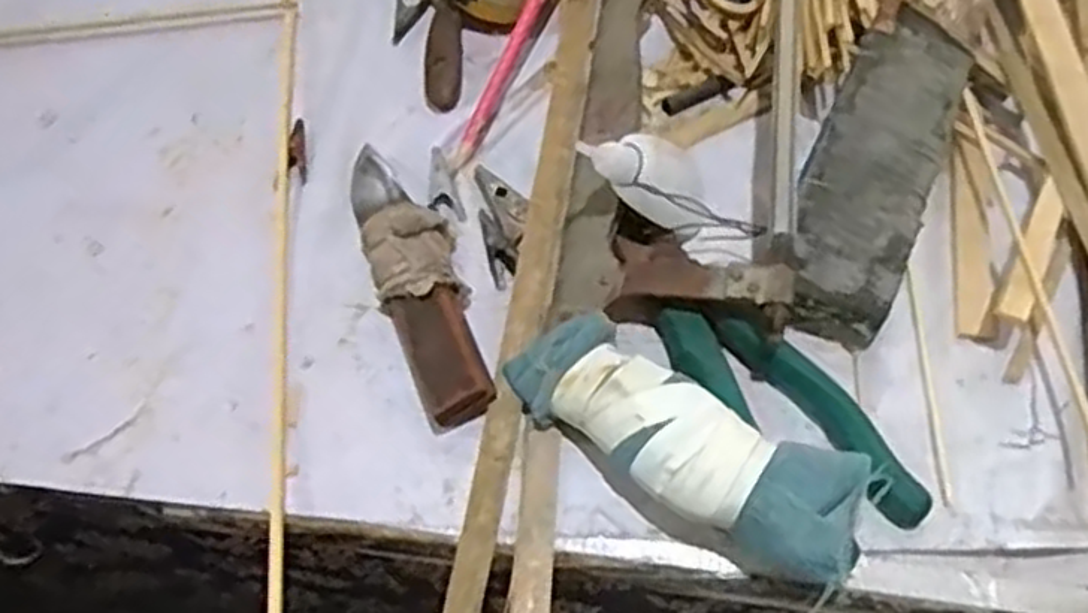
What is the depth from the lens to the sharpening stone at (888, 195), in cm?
46.2
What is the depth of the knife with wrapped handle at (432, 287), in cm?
44.0
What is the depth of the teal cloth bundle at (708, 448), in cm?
38.9
